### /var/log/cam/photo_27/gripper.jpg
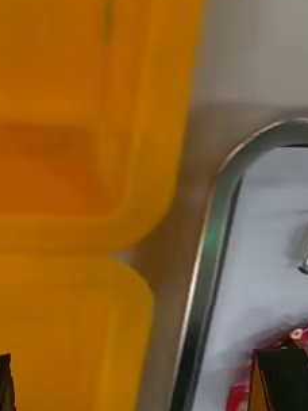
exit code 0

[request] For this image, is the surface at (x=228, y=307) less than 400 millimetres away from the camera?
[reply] Yes.
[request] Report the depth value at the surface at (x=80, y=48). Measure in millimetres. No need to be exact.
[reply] 217 millimetres.
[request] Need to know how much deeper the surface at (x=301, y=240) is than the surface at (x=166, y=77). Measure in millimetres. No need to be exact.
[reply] 128 millimetres.
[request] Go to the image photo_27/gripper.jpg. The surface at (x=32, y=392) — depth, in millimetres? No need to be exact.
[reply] 318 millimetres.
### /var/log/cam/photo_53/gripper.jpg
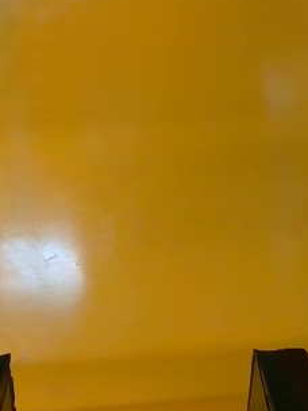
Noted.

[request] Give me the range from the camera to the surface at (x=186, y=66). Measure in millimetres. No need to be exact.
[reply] 232 millimetres.
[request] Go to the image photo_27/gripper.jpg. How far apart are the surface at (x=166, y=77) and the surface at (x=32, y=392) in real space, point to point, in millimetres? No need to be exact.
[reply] 223 millimetres.
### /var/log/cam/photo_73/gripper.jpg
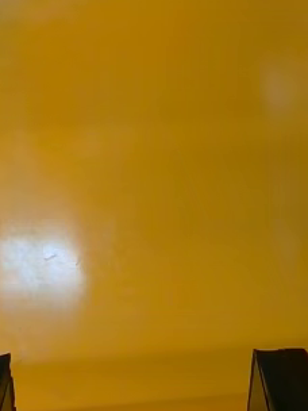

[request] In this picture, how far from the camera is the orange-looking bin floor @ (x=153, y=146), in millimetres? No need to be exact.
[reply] 252 millimetres.
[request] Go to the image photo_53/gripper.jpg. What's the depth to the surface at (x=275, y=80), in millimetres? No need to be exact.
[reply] 239 millimetres.
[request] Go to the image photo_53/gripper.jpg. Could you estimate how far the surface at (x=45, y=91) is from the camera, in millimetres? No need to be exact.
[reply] 232 millimetres.
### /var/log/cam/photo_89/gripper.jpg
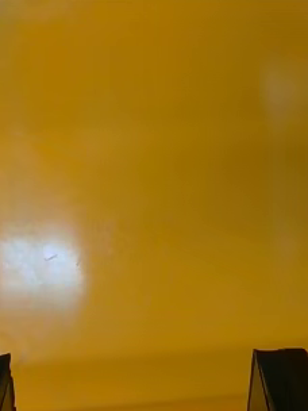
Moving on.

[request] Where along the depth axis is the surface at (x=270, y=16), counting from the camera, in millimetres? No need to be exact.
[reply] 223 millimetres.
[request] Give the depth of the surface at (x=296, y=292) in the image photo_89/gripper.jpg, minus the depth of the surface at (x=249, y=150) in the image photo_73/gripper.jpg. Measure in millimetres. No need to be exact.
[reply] 50 millimetres.
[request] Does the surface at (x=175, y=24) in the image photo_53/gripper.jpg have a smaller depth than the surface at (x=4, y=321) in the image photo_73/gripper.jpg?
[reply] Yes.
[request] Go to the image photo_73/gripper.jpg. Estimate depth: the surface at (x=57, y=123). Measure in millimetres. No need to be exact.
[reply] 242 millimetres.
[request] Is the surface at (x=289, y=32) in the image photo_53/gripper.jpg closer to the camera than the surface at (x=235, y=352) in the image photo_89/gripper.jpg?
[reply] Yes.
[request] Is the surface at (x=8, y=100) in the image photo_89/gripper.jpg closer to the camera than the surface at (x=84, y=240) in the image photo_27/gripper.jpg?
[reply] No.
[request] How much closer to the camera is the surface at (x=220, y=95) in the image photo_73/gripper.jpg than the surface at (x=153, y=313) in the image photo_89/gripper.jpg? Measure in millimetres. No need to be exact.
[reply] 66 millimetres.
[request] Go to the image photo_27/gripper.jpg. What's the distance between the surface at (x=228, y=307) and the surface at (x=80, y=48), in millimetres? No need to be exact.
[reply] 169 millimetres.
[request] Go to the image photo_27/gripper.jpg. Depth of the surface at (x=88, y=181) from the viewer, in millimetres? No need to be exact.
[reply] 207 millimetres.
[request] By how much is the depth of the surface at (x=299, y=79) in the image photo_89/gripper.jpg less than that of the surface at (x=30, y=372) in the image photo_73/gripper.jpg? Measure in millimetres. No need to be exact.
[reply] 85 millimetres.
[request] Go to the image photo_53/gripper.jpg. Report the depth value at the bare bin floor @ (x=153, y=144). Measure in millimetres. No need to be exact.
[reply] 252 millimetres.
